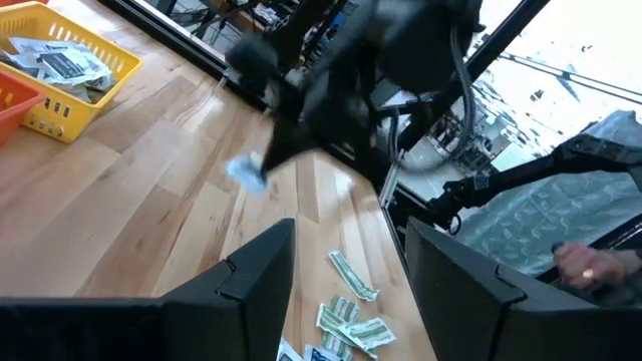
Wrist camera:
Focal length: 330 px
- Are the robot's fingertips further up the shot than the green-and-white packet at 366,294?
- Yes
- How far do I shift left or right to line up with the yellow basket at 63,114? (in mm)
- 242 millimeters left
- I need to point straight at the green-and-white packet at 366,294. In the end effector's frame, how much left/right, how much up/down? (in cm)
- 4.8 centimeters right / 23.4 centimeters down
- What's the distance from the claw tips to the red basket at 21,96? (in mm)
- About 297 millimeters
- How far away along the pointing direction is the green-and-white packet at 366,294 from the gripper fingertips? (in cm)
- About 26.4 centimeters
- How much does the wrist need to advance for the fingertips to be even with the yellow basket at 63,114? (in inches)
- About 7.6 inches
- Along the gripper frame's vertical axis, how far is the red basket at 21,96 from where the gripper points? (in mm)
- 33 millimeters up
